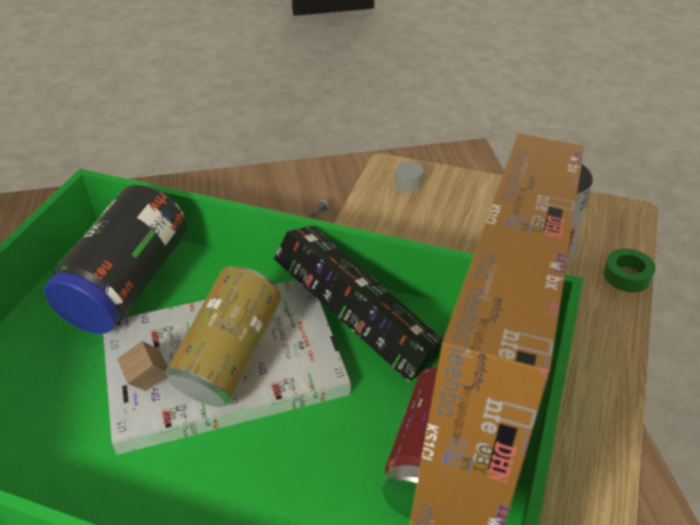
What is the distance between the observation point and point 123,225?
2.532ft

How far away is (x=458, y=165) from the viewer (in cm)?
102.5

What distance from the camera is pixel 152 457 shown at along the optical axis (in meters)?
0.69

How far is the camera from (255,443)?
697 mm

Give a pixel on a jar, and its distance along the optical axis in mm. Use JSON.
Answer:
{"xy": [116, 259], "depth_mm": 748}

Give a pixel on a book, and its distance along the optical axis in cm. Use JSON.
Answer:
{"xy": [267, 388], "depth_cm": 72.0}

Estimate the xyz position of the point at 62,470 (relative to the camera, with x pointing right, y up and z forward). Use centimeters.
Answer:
(-26.3, -19.1, 68.0)

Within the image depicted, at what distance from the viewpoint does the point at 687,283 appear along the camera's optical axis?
2152mm

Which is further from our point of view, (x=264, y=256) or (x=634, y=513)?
(x=264, y=256)

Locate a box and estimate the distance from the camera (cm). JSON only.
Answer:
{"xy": [500, 341], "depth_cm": 40.6}

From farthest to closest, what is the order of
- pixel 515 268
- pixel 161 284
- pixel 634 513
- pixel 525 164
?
pixel 161 284
pixel 634 513
pixel 525 164
pixel 515 268

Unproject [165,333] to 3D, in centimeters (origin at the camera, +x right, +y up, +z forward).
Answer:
(-19.2, -7.4, 77.5)

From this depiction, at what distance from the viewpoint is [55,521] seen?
1.857 ft

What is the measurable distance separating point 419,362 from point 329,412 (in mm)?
100

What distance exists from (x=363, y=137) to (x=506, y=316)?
236.7cm

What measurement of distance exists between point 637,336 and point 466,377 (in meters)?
0.45

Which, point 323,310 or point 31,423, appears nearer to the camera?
point 31,423

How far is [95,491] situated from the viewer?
66.4cm

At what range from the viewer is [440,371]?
41.1 centimetres

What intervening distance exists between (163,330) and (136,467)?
151mm
